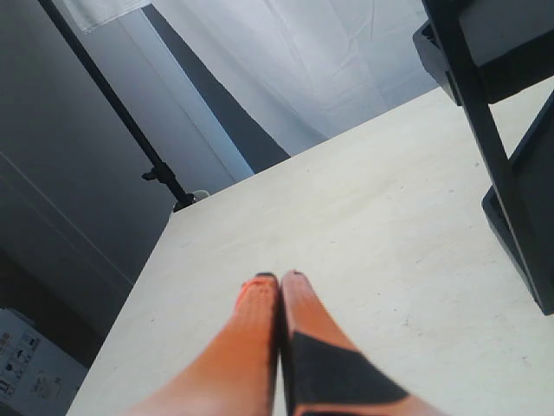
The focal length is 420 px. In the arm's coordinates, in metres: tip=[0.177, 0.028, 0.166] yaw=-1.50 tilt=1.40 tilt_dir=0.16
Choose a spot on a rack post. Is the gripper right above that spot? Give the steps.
Rack post: pixel (494, 155)
Going straight down, the gripper lands: below the picture
Offset right in the picture ≈ 0.098 m
Offset up in the picture ≈ 0.133 m
Picture right, in the arm's axes = (cos(yaw), sin(yaw)) = (cos(-1.50), sin(-1.50)) = (0.071, -0.997)
Picture up, in the arm's axes = (-sin(yaw), cos(yaw)) = (0.997, 0.071)
Move = offset right · picture right + offset up · picture up = 0.098 · (0.071, -0.997) + 0.133 · (0.997, 0.071) = (0.140, -0.088) m
New position = tip + move = (0.177, 0.028) + (0.140, -0.088) = (0.317, -0.060) m
Length of the move = √(0.140² + (-0.088)²) = 0.165 m
Lined up (within 0.02 m)? 0.165 ≥ 0.02, so no
